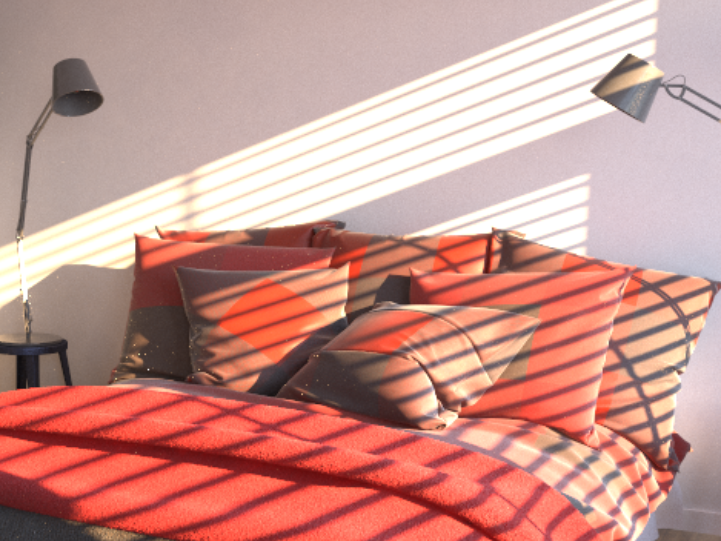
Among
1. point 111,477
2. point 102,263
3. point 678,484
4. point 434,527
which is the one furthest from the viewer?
point 102,263

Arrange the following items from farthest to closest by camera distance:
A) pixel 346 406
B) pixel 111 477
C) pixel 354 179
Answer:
pixel 354 179
pixel 346 406
pixel 111 477

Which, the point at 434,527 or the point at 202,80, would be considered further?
the point at 202,80

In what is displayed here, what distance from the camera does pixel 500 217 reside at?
16.4 ft

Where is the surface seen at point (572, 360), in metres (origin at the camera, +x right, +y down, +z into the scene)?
(0.64, 0.27, 4.21)

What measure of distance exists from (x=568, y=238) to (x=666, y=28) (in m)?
0.78

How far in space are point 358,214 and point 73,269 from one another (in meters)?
1.32

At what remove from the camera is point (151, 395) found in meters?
3.72

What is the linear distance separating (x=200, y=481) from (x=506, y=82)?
2278mm

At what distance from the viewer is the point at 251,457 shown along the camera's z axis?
3213 millimetres

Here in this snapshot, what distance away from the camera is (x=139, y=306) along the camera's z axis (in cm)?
479

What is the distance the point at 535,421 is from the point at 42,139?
8.59 ft

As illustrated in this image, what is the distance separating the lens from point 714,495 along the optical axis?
15.8ft

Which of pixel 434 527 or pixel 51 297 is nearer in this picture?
pixel 434 527

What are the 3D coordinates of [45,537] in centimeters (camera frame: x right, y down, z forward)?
(-74, 63, 313)

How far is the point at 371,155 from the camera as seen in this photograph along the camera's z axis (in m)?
5.16

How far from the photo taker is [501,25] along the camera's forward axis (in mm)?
4947

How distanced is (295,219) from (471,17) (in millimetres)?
1003

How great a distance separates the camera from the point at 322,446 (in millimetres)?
3175

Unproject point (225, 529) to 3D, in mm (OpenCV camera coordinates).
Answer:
(-300, 576, 2995)

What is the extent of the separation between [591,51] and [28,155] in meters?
2.20

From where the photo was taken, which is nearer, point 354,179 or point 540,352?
point 540,352

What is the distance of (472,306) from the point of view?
4.44 meters
